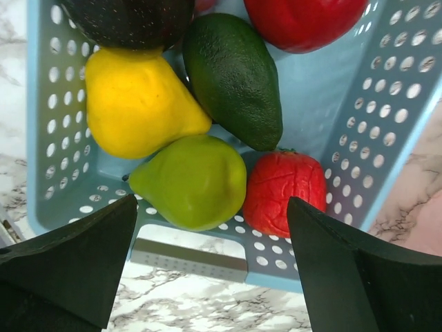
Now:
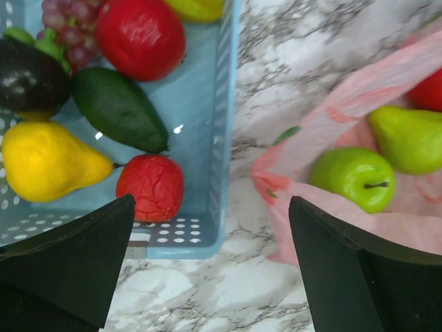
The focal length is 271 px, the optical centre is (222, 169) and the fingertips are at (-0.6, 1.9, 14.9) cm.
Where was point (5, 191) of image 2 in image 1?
[78, 140]
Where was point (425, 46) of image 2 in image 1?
out of view
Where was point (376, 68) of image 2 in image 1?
out of view
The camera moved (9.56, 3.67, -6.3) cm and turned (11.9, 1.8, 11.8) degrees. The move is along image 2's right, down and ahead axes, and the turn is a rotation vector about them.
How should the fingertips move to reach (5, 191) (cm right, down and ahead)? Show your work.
In image 1: (78, 140)
Lens distortion: small
Without the rotation = (78, 140) rotated by (-11.9, -1.8, -11.8) degrees = (68, 228)
Shift in x = 68 - 5 = 63 px
Pixels from centre = 68 - 222 = -154 px
Depth = (focal length * move right - pixels from centre * move ahead) / shift = (271 * 9.56 - (-154) * (-6.3)) / 63 = (2590.76 - 970.2) / 63 = 1620.56 / 63 = 25.7 cm
Right of the camera ≈ -20.9 cm
Down from the camera ≈ 2.1 cm
From the fingertips = (right, down, depth) - fingertips = (-20.9, 2.1, 25.7) - (-0.6, 1.9, 14.9) = (-20.3, 0.2, 10.8) cm
If I closed now, would that point be between the fingertips? no
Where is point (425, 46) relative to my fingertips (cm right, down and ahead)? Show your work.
In image 1: out of view, so can't triangulate
Depth by eye ≈ 16.7 cm
Right of the camera = (x - centre x) * depth / focal length = (425 - 222) * 16.7 / 271 = 12.5 cm
Down from the camera = (y - centre y) * depth / focal length = (46 - 169) * 16.7 / 271 = -7.6 cm
From the fingertips = (right, down, depth) - fingertips = (12.5, -7.6, 16.7) - (-0.6, 1.9, 14.9) = (13.1, -9.5, 1.8) cm
If I closed now, would that point be between the fingertips? no
